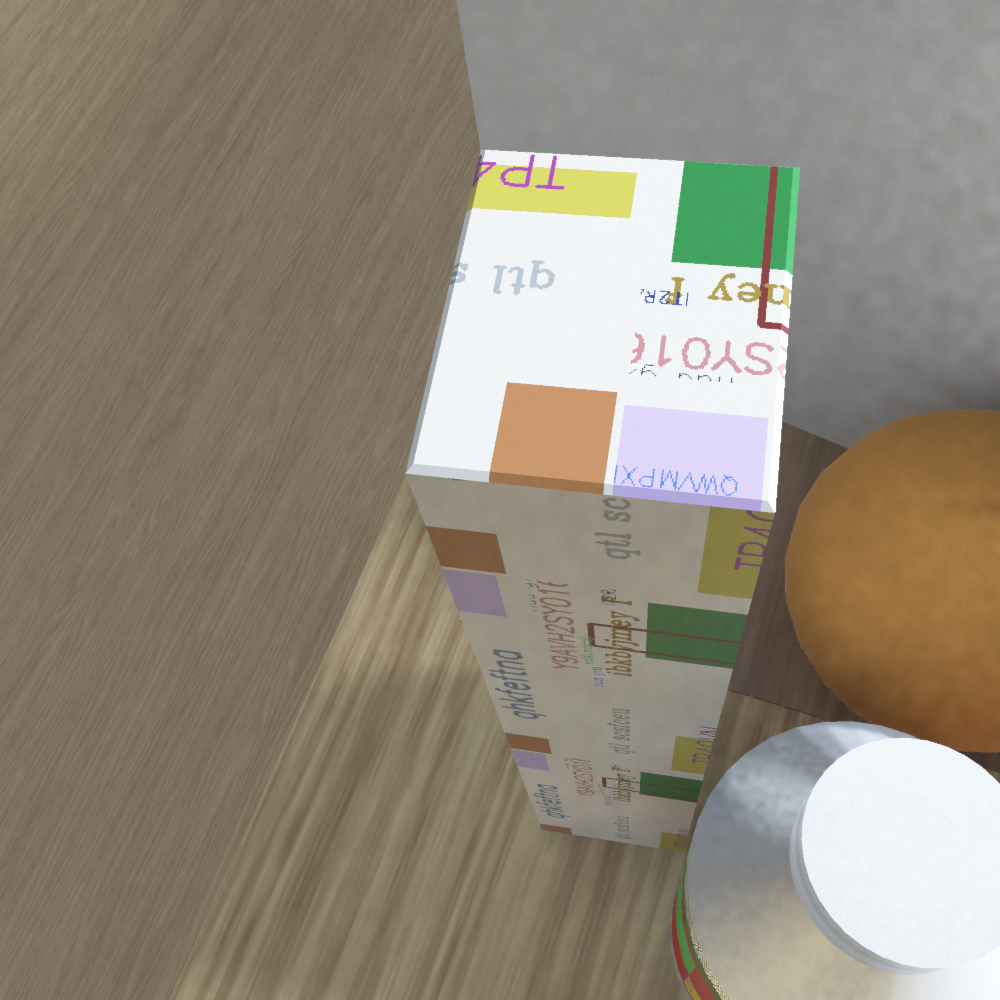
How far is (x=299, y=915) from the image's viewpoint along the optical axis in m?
0.283

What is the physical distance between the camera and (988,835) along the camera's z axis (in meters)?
0.150

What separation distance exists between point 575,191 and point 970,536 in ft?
0.477

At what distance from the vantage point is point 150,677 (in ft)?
3.366

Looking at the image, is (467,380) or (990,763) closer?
(467,380)

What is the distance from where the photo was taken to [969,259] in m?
0.240

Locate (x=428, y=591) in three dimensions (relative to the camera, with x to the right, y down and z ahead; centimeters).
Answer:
(-2.0, 2.6, 31.9)

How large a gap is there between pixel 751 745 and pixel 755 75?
0.163m

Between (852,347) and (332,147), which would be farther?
(332,147)

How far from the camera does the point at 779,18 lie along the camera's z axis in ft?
0.701

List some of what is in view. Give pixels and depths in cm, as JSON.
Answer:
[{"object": "bottle", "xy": [843, 873], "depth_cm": 15.0}]

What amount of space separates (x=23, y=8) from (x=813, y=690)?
5.022ft

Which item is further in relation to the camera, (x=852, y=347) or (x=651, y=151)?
(x=852, y=347)

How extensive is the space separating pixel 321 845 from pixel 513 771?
0.175 feet

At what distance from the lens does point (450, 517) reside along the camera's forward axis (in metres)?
0.119

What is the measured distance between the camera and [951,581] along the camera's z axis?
0.230 m

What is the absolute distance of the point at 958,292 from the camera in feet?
0.818

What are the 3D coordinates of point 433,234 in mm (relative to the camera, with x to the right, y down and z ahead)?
(-73, -291, 1223)
